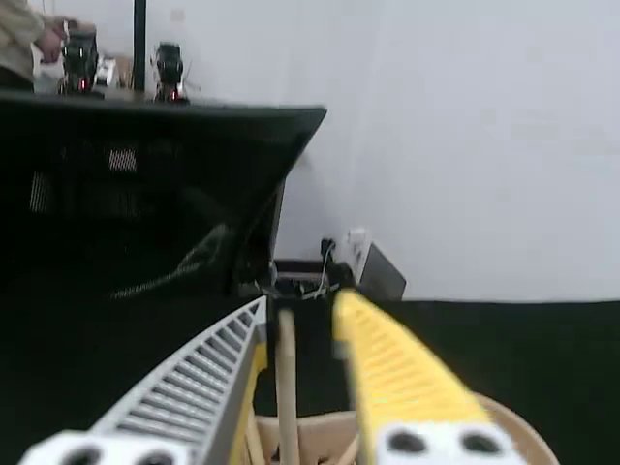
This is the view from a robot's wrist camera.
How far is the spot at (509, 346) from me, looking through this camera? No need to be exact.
Approx. 21 inches
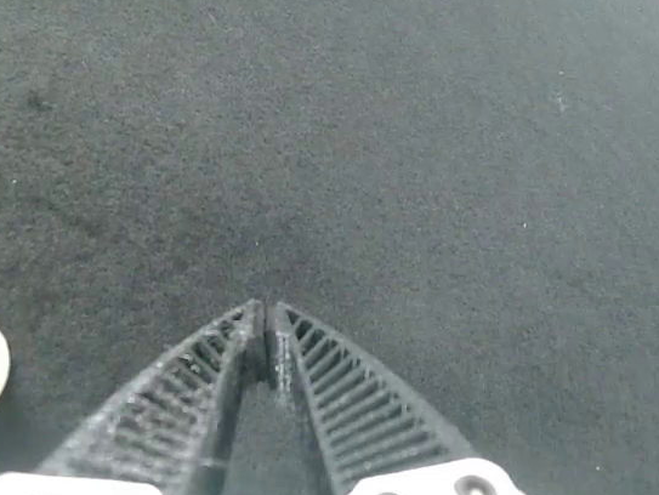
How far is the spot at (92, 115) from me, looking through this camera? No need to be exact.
Approx. 8 inches
